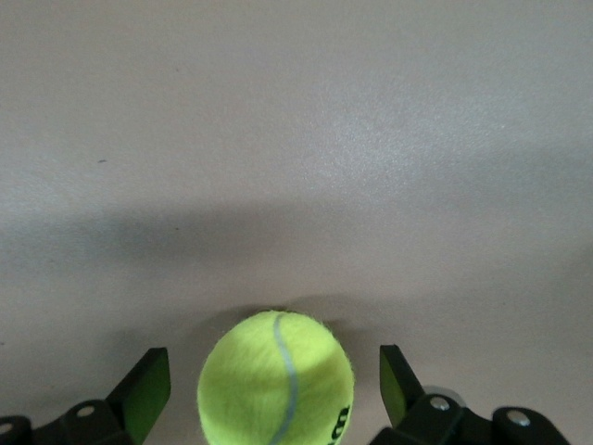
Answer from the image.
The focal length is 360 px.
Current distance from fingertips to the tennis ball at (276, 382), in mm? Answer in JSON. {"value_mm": 33}
